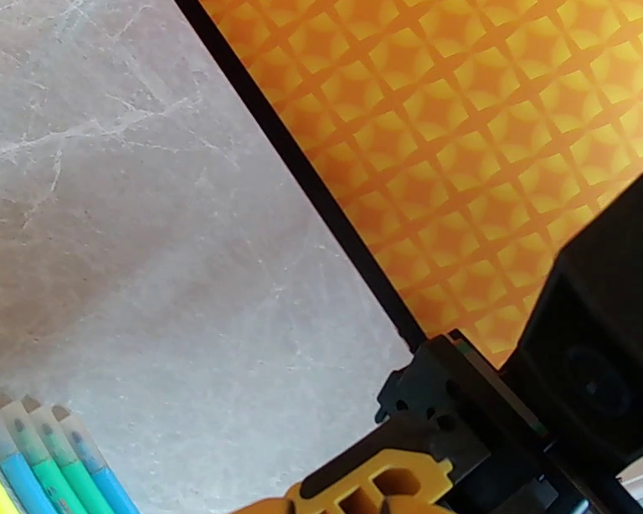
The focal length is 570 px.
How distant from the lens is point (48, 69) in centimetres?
39.7

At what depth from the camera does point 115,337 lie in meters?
0.351

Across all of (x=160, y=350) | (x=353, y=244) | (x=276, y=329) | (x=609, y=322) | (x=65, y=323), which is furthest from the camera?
(x=353, y=244)

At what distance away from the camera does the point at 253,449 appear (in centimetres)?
40.5

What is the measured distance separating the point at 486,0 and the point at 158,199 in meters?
0.438

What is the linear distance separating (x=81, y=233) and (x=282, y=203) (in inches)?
10.94

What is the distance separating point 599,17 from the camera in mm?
555

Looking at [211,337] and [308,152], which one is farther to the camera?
[308,152]

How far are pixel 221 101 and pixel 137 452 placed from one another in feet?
1.337

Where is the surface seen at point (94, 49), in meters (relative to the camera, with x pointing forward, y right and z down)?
(0.454, -0.207, -0.186)

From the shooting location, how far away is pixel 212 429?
382 millimetres

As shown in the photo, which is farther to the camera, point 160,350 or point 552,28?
point 552,28

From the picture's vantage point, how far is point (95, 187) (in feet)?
1.286

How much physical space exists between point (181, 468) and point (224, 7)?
0.585 metres

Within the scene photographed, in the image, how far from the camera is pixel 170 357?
0.382m

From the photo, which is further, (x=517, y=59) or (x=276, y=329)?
(x=517, y=59)

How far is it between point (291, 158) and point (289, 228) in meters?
0.135

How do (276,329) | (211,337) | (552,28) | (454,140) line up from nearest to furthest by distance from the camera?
(211,337) → (276,329) → (552,28) → (454,140)

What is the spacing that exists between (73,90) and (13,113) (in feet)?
0.238

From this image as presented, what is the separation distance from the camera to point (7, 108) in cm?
34.7

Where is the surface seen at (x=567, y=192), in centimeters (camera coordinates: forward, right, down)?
(64.9, 30.5, -7.7)

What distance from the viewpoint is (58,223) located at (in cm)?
34.9

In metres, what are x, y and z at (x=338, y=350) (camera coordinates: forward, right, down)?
(0.567, 0.018, 0.094)
